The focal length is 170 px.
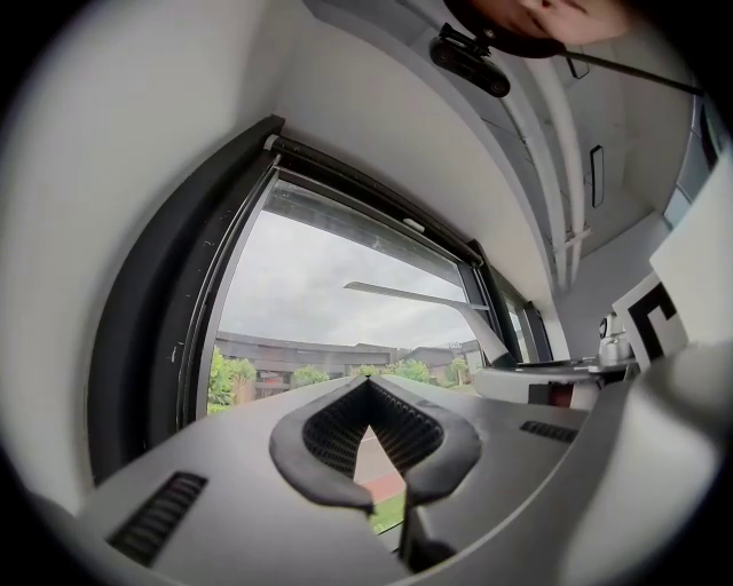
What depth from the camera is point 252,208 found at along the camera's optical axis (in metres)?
0.234

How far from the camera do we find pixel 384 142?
37.7cm

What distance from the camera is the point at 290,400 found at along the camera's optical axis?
0.071m

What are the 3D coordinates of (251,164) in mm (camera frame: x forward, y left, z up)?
(228, 199, 223)

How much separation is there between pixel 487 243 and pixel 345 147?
77.8 centimetres

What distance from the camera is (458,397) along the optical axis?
70mm

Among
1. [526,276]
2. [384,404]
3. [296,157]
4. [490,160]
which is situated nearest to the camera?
[384,404]

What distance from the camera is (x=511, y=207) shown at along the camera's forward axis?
54.5cm

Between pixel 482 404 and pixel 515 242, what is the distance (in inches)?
41.69

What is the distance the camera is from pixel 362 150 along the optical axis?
0.396 metres

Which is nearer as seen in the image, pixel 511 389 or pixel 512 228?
pixel 511 389

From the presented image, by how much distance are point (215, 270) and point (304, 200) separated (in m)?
0.307

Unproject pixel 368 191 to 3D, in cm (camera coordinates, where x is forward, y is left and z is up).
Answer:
(37.3, -0.6, 23.5)

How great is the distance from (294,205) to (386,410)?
43.6 cm

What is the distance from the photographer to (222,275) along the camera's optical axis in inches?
6.90

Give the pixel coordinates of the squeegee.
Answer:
(419, 299)

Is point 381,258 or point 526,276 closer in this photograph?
point 381,258

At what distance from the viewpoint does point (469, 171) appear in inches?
17.19
